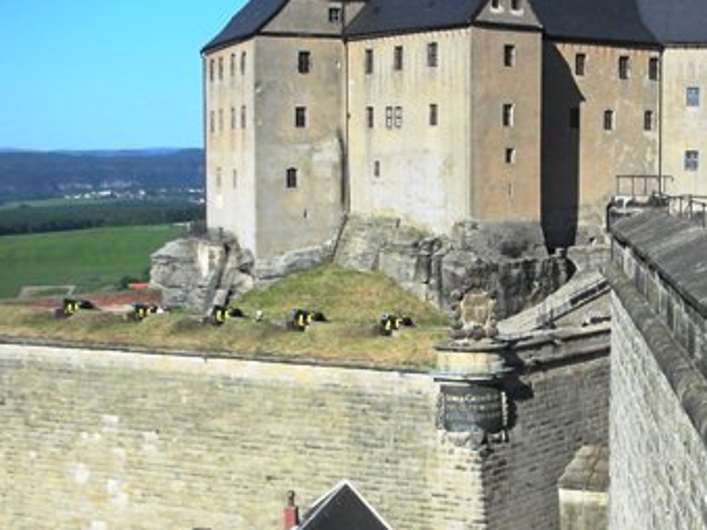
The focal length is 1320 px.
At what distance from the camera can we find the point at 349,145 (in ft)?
159

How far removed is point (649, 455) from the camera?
984 centimetres

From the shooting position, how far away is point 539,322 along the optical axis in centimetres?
3080

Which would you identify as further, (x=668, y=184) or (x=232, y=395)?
(x=668, y=184)

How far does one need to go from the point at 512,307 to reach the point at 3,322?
16077 millimetres

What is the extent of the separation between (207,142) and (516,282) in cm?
1701

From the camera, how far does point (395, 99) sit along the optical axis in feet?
152

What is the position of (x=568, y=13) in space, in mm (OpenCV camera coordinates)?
(7684, -8968, 47389)

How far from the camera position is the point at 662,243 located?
447 inches

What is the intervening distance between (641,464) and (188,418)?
19.7m

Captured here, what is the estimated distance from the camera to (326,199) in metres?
48.4

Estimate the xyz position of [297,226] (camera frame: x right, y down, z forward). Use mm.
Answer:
(-2013, -1377, 47988)

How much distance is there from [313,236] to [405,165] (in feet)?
15.3

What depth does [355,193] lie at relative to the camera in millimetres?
48174

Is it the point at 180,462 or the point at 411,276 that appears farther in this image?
the point at 411,276

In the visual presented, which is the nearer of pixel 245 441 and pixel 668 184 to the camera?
pixel 245 441

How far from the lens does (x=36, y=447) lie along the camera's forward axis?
31.4 meters

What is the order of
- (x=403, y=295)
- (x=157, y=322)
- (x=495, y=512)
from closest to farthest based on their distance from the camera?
(x=495, y=512) → (x=157, y=322) → (x=403, y=295)

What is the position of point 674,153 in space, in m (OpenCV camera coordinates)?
(11.91, -4.16, 48.59)

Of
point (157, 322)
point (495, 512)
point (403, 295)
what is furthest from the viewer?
point (403, 295)

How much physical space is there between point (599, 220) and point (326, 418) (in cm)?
2196

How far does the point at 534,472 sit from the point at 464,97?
1940 centimetres

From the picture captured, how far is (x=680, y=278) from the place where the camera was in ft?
27.7
